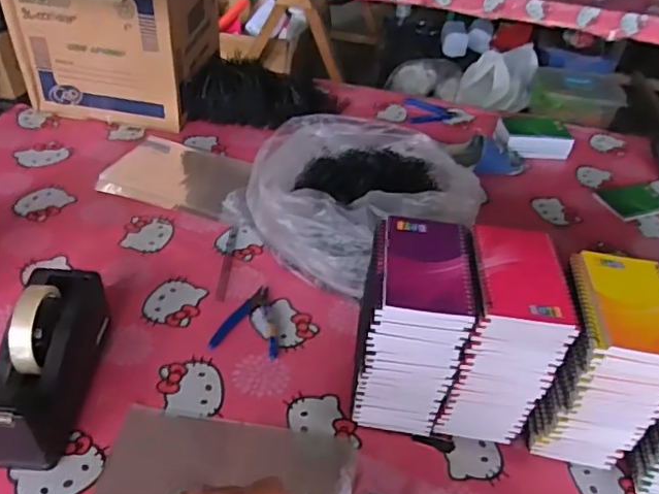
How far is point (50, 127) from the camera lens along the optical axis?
1113 mm

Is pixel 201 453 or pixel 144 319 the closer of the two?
pixel 201 453

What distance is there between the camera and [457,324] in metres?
0.52

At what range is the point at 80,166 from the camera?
39.71 inches

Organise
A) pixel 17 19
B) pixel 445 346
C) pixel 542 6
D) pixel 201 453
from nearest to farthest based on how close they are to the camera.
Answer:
pixel 445 346 → pixel 201 453 → pixel 17 19 → pixel 542 6

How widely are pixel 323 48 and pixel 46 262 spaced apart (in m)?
1.85

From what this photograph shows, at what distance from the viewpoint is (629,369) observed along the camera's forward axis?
21.18 inches

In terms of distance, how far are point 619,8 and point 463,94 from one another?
0.61 meters

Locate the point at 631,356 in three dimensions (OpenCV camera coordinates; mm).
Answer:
(272, 99, 524)

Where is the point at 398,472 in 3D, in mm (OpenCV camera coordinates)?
(74, 243, 629)

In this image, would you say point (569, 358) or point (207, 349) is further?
point (207, 349)

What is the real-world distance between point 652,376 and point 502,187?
1.893 ft

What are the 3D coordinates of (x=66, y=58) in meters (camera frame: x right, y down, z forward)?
(-0.485, -0.348, 1.081)

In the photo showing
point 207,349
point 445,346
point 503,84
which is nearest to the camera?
point 445,346

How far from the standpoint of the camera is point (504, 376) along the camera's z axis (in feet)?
1.94

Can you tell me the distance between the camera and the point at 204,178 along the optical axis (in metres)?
1.32

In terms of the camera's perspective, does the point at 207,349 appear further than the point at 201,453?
Yes

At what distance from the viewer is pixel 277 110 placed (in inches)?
46.50

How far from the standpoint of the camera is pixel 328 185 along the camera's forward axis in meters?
0.85

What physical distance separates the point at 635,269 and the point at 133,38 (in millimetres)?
875

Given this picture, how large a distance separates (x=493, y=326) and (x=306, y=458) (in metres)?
0.25

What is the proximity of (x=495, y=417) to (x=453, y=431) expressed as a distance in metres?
0.05

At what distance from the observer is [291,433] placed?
0.65m
